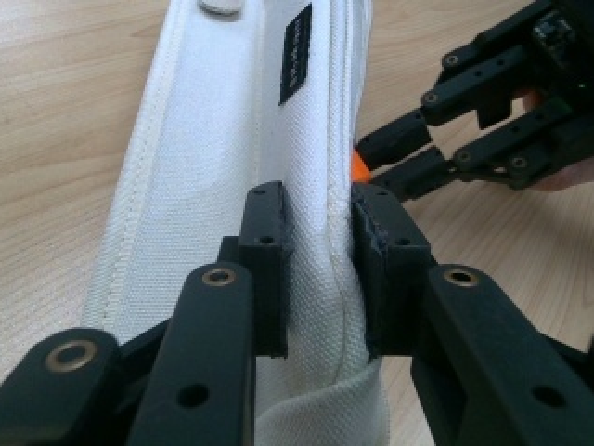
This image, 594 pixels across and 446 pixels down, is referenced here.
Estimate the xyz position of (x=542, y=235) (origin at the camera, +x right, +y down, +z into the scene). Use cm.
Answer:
(16.2, 0.8, 26.6)

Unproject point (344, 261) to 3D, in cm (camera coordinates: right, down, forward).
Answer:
(1.1, 0.9, 9.6)

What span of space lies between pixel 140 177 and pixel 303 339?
0.12 m

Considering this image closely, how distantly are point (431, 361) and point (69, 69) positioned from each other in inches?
8.22

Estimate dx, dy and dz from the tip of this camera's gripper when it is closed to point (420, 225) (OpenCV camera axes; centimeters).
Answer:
(6.2, 0.0, 11.9)

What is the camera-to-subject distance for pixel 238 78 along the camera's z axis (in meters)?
0.21

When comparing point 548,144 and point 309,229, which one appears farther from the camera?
point 548,144

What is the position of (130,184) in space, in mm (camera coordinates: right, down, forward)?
(-71, -16, 171)

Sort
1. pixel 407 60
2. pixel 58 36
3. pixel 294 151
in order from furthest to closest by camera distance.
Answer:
1. pixel 407 60
2. pixel 58 36
3. pixel 294 151

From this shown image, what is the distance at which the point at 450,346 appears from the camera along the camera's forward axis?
0.07m

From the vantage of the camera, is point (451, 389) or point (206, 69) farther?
point (206, 69)

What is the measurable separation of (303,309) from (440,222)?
0.17 meters

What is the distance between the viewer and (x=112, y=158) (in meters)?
0.18

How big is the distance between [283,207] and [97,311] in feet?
0.28

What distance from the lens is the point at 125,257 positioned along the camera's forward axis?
158mm

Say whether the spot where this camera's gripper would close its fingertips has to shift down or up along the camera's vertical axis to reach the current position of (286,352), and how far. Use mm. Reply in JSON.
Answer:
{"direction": "down", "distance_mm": 26}

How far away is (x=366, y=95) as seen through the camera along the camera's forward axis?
27.1 cm

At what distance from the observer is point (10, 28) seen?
195 millimetres

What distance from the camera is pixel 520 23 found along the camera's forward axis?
190mm

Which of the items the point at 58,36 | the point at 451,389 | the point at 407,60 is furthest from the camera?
the point at 407,60

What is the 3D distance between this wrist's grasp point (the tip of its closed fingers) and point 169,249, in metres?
0.08

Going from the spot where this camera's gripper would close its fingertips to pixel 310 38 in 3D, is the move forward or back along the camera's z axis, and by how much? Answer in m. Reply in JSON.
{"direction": "forward", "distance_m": 0.026}

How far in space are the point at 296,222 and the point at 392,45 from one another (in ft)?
0.85

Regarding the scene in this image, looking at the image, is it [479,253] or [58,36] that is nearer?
[58,36]

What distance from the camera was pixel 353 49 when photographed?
0.458ft

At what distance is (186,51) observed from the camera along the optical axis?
21.4 centimetres

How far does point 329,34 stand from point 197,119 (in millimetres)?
85
